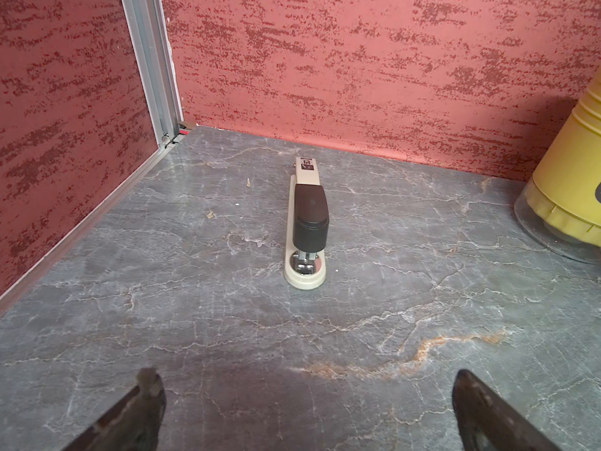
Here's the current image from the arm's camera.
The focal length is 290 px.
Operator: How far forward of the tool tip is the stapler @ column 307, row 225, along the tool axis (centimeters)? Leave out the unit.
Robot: 13.2
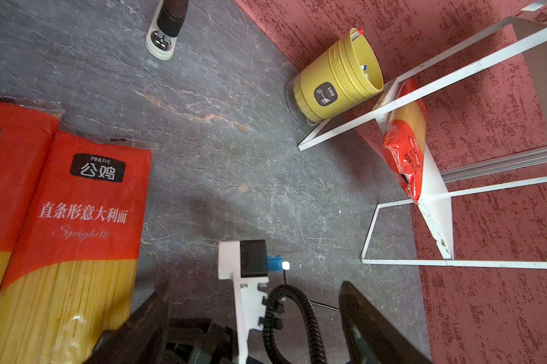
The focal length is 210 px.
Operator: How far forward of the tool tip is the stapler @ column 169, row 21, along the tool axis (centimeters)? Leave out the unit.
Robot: 24.8
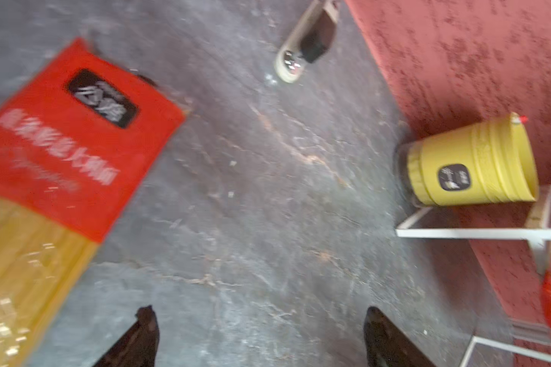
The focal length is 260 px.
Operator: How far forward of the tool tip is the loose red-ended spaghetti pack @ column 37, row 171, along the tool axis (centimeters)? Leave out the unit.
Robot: 6.8
